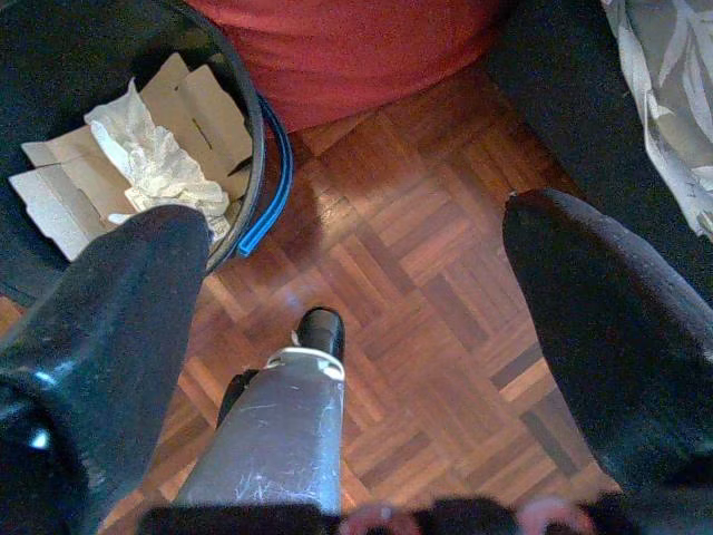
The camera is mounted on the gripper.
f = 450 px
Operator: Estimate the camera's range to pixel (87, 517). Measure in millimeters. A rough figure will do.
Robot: 62 millimeters
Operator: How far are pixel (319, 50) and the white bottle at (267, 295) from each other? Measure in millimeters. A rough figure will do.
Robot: Not visible
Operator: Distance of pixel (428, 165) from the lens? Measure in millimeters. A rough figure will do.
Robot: 639 millimeters
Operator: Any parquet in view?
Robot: Yes
